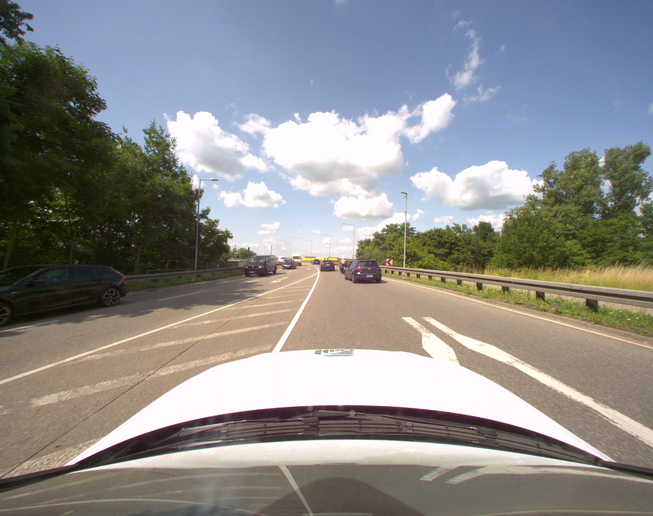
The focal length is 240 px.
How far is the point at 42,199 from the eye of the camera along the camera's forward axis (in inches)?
370

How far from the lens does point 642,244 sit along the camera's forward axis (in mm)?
30245

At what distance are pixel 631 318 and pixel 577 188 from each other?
62519 millimetres

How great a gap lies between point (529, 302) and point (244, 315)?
8.18 metres

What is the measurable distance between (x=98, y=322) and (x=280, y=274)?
1807 centimetres

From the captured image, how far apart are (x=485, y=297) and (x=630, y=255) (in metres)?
39.2

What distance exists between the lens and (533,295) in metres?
7.77

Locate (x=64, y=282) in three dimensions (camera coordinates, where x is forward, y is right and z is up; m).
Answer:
(6.99, -7.64, -0.74)

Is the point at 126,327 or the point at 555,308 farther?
the point at 555,308

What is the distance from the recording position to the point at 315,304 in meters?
8.13

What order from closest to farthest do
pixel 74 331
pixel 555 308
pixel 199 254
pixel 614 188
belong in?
pixel 74 331
pixel 555 308
pixel 199 254
pixel 614 188

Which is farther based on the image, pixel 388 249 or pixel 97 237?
pixel 388 249

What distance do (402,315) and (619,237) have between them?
45.0 meters

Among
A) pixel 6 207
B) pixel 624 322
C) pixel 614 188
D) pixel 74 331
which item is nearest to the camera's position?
pixel 624 322

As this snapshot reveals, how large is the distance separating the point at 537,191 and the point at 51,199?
73.6m

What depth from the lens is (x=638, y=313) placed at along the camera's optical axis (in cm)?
529

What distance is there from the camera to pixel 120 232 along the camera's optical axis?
62.0 ft

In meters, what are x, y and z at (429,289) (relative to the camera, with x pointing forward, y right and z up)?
(11.83, 4.76, -1.55)

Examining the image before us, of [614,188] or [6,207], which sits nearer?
[6,207]

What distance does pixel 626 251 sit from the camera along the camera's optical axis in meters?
32.6

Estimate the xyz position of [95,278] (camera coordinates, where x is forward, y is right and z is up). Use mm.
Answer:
(7838, -7574, -692)

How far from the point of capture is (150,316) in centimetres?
673

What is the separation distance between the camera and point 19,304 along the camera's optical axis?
6056 mm
